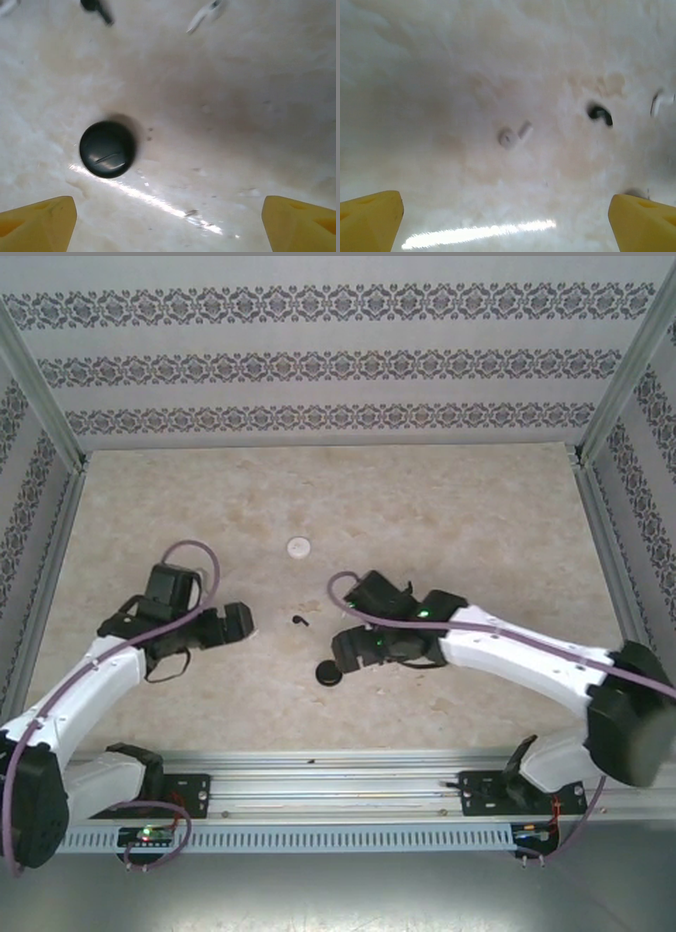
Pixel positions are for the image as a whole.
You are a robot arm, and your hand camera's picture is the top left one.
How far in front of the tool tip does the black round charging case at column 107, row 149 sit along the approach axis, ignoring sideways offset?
Roughly 7.6 centimetres
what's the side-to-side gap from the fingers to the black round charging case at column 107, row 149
Left 5.0 centimetres
